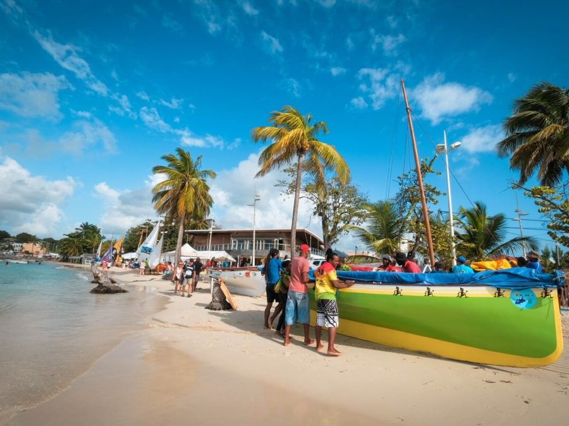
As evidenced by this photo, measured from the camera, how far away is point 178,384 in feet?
12.4

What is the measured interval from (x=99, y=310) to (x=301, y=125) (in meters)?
11.8

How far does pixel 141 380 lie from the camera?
3864 millimetres

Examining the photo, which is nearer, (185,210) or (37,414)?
(37,414)

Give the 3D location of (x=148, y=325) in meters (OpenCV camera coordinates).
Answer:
(-3.28, 2.71, 7.50)

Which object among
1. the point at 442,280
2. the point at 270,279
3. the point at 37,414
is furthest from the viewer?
the point at 270,279

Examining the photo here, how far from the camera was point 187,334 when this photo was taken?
6.44 metres

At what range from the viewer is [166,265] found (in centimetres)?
3524

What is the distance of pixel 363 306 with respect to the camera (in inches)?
225

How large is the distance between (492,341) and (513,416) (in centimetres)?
158

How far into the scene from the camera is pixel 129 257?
51431 millimetres

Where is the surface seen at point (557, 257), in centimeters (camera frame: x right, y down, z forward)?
(2339, 380, 2738)

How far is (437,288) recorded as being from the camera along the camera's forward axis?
15.8ft

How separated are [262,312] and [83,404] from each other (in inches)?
272

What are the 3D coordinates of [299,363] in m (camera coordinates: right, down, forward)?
(0.22, 2.27, 4.75)

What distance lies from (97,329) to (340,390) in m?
5.92

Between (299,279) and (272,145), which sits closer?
(299,279)

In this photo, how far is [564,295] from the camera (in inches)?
407

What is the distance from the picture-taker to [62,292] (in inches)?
597

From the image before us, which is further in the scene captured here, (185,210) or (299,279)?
(185,210)

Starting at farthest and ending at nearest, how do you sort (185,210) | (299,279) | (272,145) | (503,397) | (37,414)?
(185,210), (272,145), (299,279), (503,397), (37,414)

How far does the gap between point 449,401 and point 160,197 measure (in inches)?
1077

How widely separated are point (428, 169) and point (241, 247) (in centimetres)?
2773
